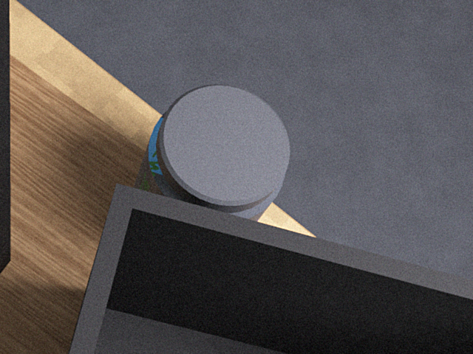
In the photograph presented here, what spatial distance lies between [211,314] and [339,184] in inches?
37.86

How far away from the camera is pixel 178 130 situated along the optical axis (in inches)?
17.57

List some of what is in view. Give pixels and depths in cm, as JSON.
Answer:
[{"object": "jar", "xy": [217, 152], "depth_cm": 44.7}]

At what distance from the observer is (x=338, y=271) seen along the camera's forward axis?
0.381 metres

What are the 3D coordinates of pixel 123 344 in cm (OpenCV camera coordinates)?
(-6.6, 9.9, 50.5)

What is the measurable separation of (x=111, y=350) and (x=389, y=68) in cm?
113.0

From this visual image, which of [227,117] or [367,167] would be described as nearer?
[227,117]

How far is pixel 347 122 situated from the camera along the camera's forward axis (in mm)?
1472

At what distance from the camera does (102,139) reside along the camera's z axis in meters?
0.555

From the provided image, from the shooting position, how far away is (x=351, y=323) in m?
0.447

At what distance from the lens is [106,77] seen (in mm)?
575

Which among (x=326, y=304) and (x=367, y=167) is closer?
(x=326, y=304)

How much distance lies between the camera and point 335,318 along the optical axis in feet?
1.459

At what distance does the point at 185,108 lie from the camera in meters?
0.452

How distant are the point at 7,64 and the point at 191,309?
27.2 cm

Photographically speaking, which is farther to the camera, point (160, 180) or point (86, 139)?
point (86, 139)

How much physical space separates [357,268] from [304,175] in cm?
104.1

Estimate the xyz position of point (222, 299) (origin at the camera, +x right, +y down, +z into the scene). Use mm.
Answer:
(-8, 65, 452)
